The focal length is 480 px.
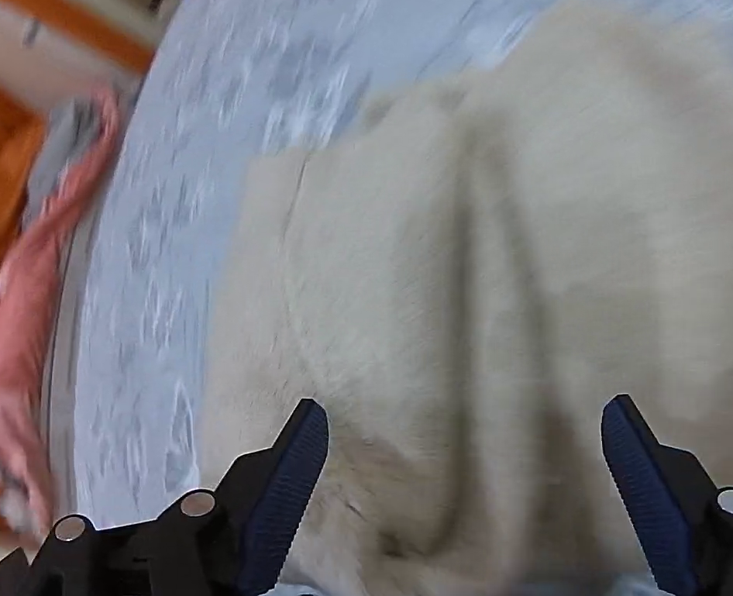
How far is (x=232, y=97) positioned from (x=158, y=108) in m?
0.39

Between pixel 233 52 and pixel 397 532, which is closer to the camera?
pixel 397 532

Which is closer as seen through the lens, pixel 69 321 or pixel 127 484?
pixel 127 484

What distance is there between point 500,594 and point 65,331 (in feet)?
5.61

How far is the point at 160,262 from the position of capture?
0.55 meters

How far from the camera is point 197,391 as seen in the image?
404 mm

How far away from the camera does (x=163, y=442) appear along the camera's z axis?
0.44 metres

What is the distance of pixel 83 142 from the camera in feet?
5.33

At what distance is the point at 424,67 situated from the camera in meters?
0.31

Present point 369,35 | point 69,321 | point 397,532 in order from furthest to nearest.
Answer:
point 69,321, point 369,35, point 397,532

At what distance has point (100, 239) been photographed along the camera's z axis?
0.83 metres

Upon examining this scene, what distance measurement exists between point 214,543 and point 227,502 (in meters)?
0.01

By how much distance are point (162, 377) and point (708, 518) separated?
489mm

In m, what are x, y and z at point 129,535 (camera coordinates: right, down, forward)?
(-0.050, 0.046, 0.079)

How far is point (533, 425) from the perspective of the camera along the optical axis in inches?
5.89

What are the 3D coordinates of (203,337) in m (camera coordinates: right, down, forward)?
(-0.149, 0.035, 0.417)

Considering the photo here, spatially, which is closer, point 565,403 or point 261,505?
point 261,505

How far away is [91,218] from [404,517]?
1.84 m

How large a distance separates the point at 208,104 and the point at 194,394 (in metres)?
0.41

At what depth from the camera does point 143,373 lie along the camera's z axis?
1.665 ft

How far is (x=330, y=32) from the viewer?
430 millimetres

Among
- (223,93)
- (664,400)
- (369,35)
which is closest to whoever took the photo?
(664,400)

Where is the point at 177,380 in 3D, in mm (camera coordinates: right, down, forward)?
(-185, 78, 437)
